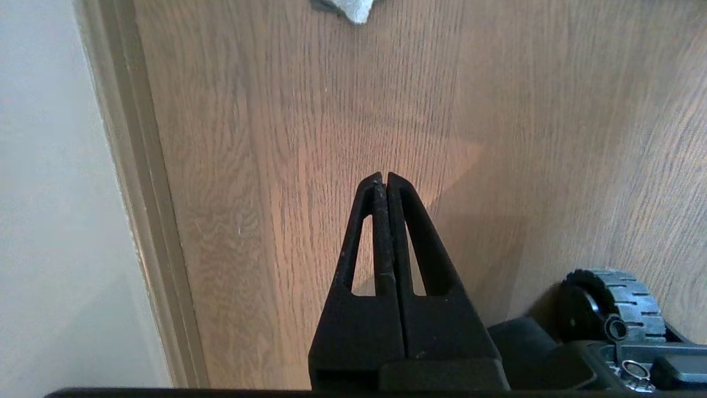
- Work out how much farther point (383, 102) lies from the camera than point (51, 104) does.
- 5.2 inches.
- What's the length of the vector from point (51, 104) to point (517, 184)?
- 20.4 inches.
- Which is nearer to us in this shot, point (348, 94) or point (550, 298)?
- Point (348, 94).
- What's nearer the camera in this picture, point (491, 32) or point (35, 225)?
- Point (35, 225).
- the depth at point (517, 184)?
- 19.1 inches.
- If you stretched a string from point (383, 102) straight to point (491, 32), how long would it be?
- 5.7 inches.
